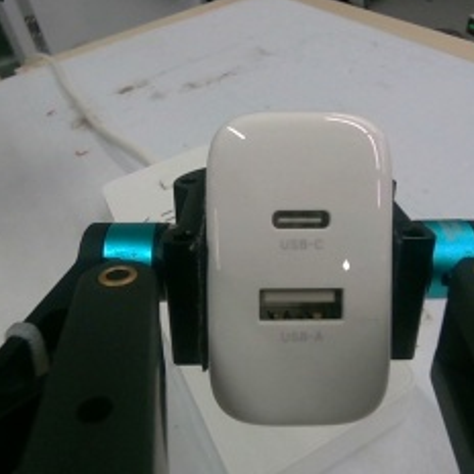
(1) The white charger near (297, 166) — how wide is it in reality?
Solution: Looks like 3.5 cm.
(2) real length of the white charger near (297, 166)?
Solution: Roughly 5.9 cm at its longest.
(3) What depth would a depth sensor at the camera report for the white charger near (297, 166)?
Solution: Somewhere near 8.3 cm.
